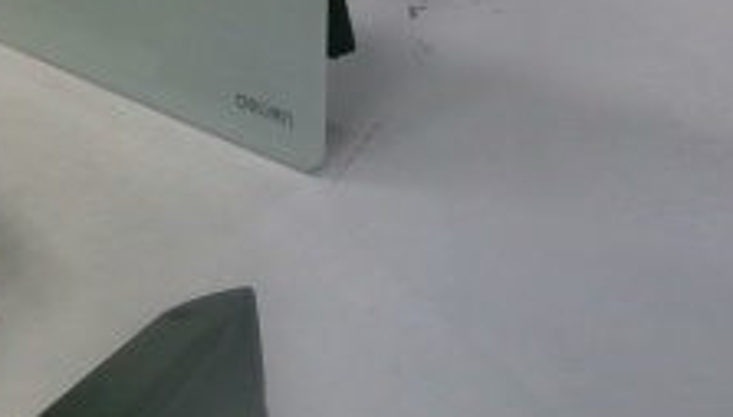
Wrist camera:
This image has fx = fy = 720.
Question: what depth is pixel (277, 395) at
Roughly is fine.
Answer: Somewhere near 0.16 m.

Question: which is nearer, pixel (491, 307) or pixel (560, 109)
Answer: Going with pixel (491, 307).

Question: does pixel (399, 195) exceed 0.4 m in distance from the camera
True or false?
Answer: false

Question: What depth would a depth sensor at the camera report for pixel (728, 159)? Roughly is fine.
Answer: 0.18 m from the camera.

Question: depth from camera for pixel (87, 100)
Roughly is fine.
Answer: That's 0.26 m.

